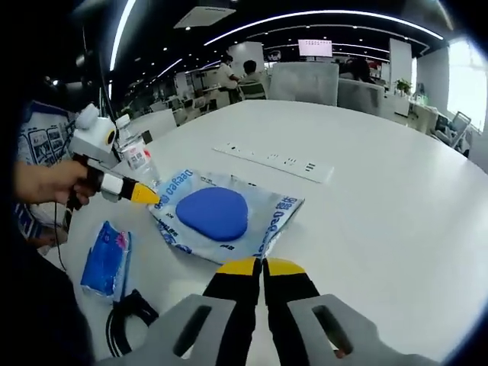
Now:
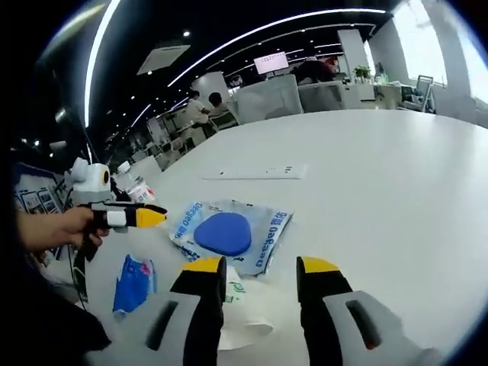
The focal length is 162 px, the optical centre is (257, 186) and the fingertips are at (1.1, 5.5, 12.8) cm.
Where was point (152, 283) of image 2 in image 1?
[125, 258]
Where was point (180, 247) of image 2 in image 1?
[157, 220]
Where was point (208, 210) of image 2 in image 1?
[200, 182]
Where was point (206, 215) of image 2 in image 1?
[196, 186]
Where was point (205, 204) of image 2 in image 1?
[196, 173]
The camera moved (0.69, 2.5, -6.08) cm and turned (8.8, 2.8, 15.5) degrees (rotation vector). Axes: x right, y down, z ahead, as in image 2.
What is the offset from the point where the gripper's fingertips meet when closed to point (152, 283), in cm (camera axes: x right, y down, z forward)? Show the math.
Match in image 1: (125, 258)
Lens distortion: too large to triangulate
Depth ≈ 19.6 cm
Right of the camera ≈ -18.1 cm
Down from the camera ≈ 16.7 cm
Offset = (right, down, depth) - fingertips = (-18.1, 16.7, 19.6) - (1.1, 5.5, 12.8) = (-19.2, 11.2, 6.8) cm
Between the fingers? no
